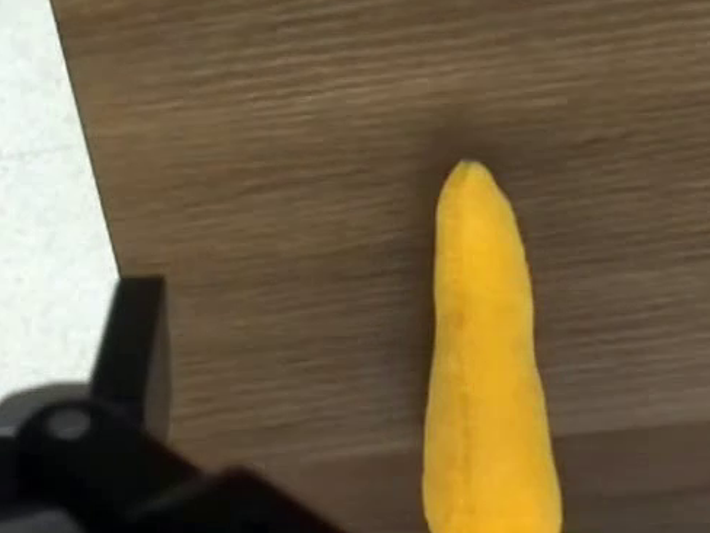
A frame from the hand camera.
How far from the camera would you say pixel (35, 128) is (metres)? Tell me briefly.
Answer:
The distance between the lens and pixel (35, 128) is 1.030 m.
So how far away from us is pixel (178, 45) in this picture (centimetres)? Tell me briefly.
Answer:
The z-distance from the camera to pixel (178, 45) is 29.2 cm.
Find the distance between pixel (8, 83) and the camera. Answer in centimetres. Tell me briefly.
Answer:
Looking through the camera, pixel (8, 83) is about 101.3 cm away.
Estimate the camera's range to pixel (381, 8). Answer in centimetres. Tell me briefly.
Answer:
Pixel (381, 8) is at a depth of 28.5 cm.
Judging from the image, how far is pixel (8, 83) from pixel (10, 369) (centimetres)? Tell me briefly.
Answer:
Pixel (8, 83) and pixel (10, 369) are 31.6 cm apart.
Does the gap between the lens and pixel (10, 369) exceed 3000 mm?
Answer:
No
